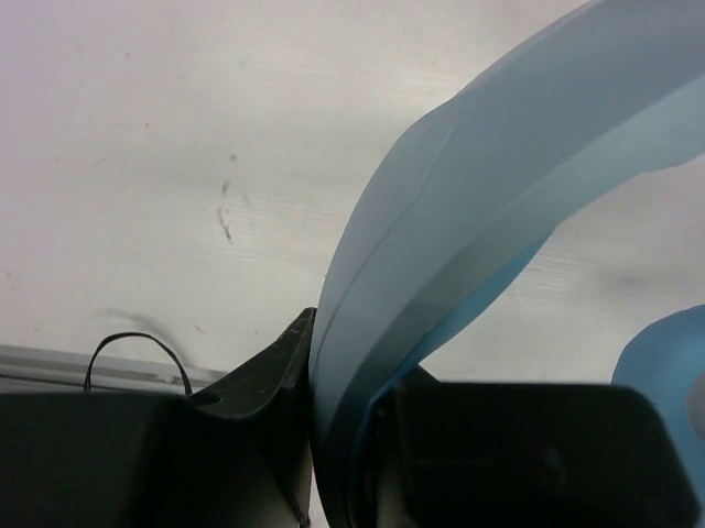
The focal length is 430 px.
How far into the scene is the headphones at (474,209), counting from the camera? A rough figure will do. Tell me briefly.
Roughly 3 inches.
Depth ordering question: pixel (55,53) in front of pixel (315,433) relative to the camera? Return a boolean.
False
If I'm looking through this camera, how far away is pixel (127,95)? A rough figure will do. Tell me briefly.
Close to 11 inches.
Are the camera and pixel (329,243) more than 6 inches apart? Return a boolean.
True
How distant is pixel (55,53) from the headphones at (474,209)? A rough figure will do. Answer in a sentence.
The distance is about 13 inches.
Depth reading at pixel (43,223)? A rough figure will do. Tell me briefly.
Somewhere near 12 inches.
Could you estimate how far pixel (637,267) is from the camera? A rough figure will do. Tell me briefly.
Roughly 12 inches from the viewpoint.
